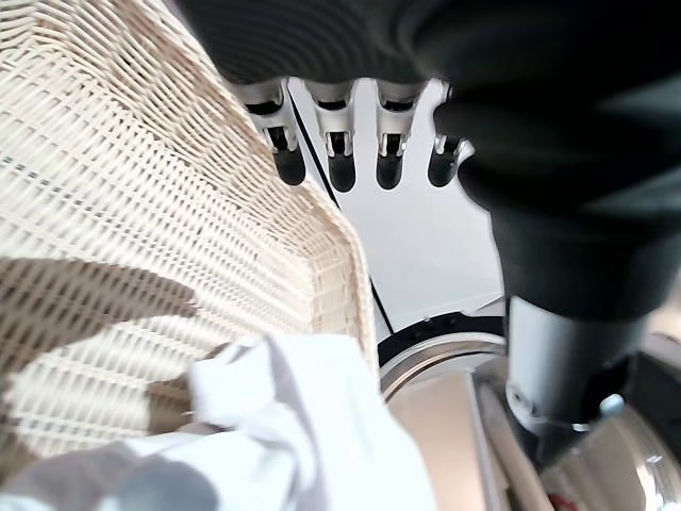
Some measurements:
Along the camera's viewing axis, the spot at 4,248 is 6 in out.
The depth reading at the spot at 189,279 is 9 in.
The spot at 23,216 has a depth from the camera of 6 in.
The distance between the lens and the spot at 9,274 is 6 in.
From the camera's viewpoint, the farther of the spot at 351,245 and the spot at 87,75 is the spot at 351,245.
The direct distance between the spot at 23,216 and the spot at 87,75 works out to 4 in.
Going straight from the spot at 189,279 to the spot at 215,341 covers 2 in.
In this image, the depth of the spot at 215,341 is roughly 9 in.
